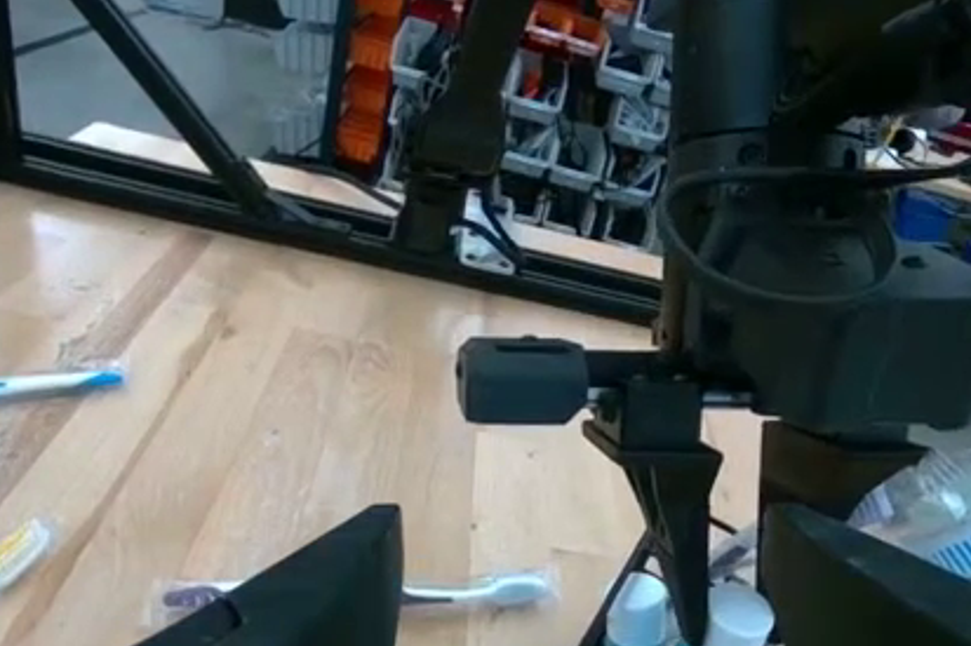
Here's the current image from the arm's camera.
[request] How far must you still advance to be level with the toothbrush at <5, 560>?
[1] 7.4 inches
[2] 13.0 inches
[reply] 1
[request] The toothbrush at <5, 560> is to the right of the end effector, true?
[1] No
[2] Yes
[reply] 1
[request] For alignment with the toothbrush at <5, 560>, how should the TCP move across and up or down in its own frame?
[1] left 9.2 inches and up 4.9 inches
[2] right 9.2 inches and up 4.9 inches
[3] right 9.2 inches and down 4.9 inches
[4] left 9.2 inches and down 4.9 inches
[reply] 4
